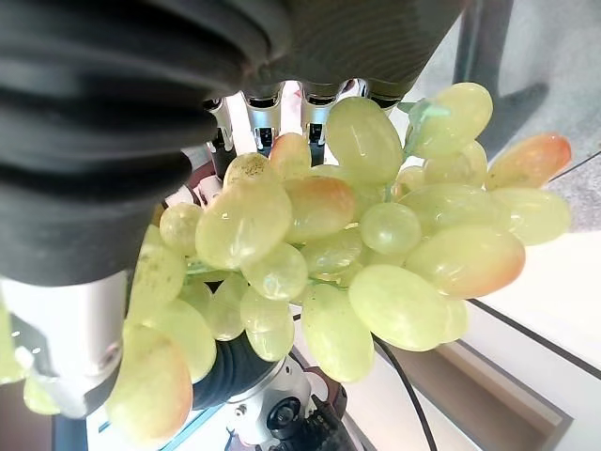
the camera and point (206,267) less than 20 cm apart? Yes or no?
Yes
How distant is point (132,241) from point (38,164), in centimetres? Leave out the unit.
2.2
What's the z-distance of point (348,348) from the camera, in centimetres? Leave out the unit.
10.4
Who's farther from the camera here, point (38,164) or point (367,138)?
point (367,138)
